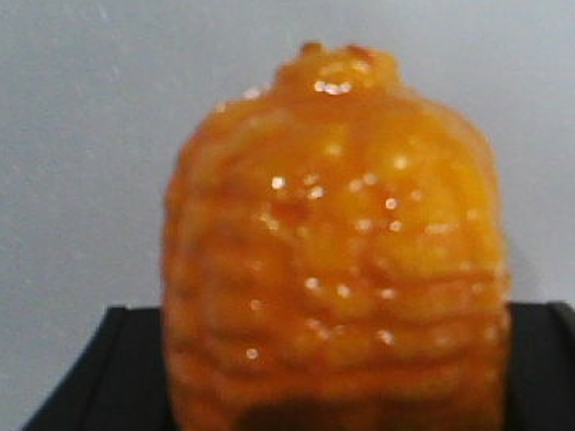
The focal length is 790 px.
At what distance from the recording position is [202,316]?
0.284 ft

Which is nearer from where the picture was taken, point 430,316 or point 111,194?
point 430,316

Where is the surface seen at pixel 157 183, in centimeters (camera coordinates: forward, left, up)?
(13.9, 2.3, 0.6)

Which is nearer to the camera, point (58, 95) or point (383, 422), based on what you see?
point (383, 422)

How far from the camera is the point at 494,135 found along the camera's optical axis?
135mm

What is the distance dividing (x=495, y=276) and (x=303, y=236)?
0.024 metres

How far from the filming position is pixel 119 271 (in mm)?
142

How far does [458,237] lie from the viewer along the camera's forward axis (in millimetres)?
85

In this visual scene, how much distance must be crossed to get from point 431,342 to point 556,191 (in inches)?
2.53

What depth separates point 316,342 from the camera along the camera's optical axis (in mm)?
82

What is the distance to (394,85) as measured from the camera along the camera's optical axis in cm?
9.4

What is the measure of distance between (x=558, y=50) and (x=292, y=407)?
83mm

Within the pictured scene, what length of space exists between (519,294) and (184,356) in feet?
0.240

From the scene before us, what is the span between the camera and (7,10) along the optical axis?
13.5cm

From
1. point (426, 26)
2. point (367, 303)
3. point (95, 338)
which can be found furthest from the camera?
point (426, 26)

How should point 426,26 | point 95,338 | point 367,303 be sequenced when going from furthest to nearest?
1. point 426,26
2. point 95,338
3. point 367,303

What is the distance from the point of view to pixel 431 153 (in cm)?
8.6

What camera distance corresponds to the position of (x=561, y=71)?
5.24 inches

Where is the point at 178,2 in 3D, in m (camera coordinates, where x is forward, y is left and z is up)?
(0.133, 0.019, 0.036)

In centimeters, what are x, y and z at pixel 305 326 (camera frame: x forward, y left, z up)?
(8.2, -0.2, -1.1)

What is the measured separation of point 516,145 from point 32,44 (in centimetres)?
8.5

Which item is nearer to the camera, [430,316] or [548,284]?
[430,316]
